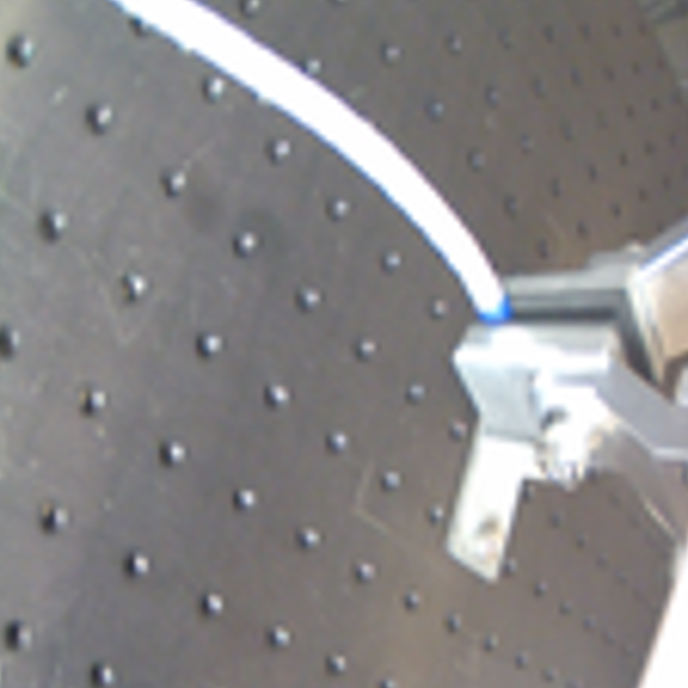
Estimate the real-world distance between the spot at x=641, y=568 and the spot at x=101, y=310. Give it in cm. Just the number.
29.5
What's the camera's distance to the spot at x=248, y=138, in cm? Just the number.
18.0
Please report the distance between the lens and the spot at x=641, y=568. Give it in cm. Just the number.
32.0
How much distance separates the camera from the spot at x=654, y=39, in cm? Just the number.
33.9
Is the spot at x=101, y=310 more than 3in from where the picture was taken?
yes
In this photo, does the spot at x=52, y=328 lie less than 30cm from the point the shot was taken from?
yes
